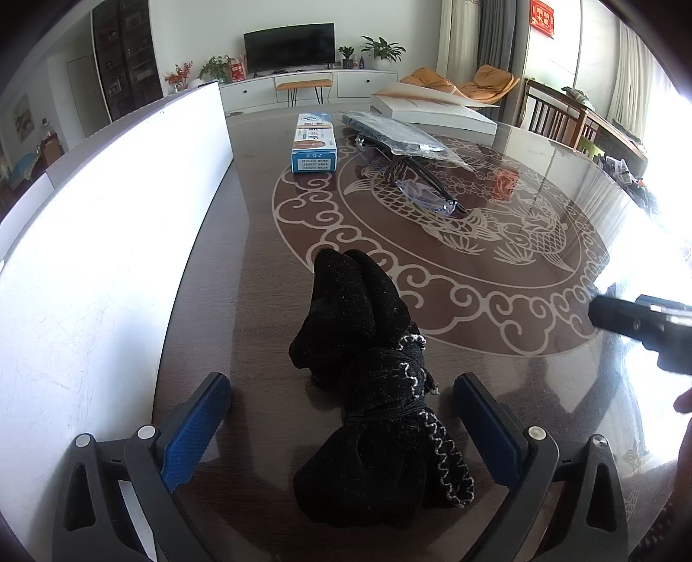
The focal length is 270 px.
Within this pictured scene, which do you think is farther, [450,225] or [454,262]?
[450,225]

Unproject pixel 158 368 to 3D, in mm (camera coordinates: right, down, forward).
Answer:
(-100, 37, 120)

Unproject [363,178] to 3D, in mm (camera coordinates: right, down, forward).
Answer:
(22, -113, 226)

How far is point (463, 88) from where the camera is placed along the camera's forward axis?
149.4 centimetres

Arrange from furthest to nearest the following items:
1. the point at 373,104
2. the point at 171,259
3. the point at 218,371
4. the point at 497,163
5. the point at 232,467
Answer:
the point at 373,104 → the point at 497,163 → the point at 171,259 → the point at 218,371 → the point at 232,467

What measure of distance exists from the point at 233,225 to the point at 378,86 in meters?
2.815

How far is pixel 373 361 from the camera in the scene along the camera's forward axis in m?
0.087

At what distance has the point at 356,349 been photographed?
0.301 feet

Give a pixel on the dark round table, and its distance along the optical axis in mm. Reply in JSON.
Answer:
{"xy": [541, 389], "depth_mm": 110}

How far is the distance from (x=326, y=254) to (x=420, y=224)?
0.111 metres

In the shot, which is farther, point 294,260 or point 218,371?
point 294,260

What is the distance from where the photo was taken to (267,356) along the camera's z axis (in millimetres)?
127

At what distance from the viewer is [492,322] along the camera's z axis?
0.136m

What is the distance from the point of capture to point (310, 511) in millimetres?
63

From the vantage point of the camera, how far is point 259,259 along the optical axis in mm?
166

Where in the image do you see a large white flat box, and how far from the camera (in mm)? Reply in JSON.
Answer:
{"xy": [433, 110], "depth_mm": 339}

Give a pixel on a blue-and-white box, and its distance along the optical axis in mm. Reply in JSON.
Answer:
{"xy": [315, 142], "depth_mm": 227}

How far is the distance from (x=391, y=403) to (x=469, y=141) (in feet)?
1.338

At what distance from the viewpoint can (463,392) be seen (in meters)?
0.100

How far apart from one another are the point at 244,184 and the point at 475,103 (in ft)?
1.593
